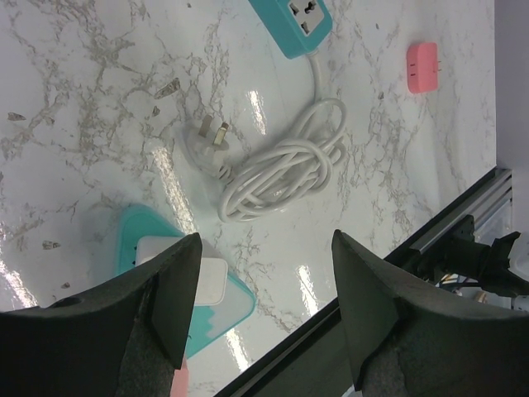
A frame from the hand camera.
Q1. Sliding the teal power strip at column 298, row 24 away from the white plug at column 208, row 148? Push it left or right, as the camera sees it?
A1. Right

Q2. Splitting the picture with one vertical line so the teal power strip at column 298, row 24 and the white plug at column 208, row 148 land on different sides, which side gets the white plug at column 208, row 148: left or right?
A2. Left

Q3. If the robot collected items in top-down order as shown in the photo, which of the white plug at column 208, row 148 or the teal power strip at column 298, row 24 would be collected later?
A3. The white plug

